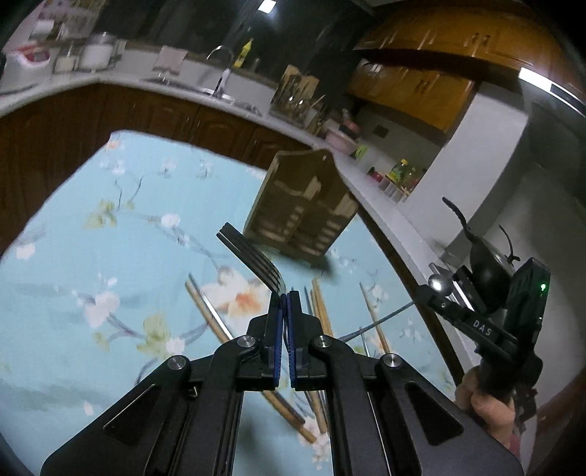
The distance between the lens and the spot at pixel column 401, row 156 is 1316 millimetres.
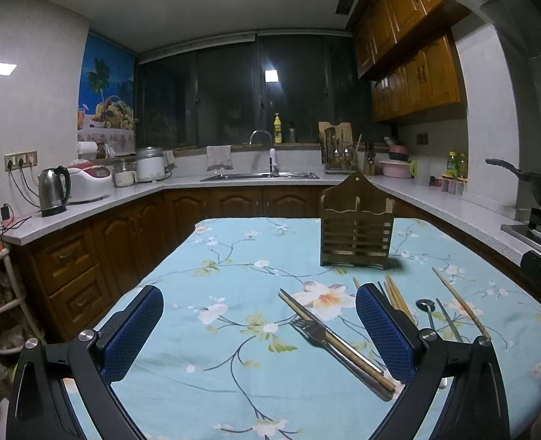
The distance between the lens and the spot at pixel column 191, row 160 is 2009 millimetres.
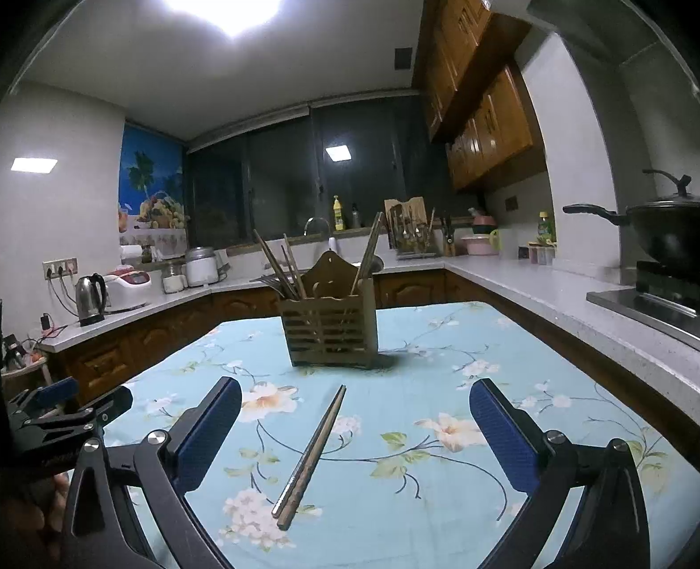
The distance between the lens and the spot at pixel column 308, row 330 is 432 millimetres.
